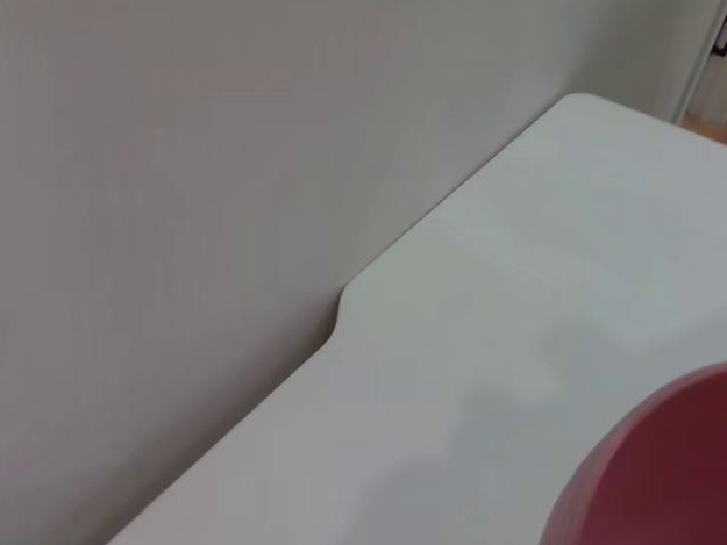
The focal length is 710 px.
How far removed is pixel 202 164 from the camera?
0.33 meters

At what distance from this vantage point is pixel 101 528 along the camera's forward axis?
405mm

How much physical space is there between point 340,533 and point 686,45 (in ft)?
3.05

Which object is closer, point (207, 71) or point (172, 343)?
point (207, 71)

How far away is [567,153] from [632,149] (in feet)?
0.21

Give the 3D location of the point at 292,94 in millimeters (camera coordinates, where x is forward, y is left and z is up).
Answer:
(355, 35, 89)

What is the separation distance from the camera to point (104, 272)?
31.0cm

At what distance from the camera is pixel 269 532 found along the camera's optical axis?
0.37 meters

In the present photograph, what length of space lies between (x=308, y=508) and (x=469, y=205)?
0.29 meters

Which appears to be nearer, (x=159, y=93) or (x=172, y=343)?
(x=159, y=93)

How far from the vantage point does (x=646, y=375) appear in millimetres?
459

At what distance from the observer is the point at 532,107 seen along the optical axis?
651mm

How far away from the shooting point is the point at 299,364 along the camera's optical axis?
51.0cm

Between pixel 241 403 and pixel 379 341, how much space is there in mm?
100

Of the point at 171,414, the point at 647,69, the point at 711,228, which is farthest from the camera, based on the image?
the point at 647,69

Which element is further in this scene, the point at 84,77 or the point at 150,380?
the point at 150,380

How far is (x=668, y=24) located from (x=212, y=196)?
763mm

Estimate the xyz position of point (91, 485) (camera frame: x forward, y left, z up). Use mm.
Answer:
(379, 145, -113)

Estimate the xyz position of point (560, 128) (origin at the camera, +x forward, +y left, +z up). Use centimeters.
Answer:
(67.0, -18.4, 13.5)

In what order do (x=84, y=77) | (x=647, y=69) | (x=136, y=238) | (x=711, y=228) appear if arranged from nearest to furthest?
1. (x=84, y=77)
2. (x=136, y=238)
3. (x=711, y=228)
4. (x=647, y=69)

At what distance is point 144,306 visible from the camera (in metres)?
0.34

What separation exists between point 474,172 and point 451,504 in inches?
12.37

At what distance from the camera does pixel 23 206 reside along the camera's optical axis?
260 mm
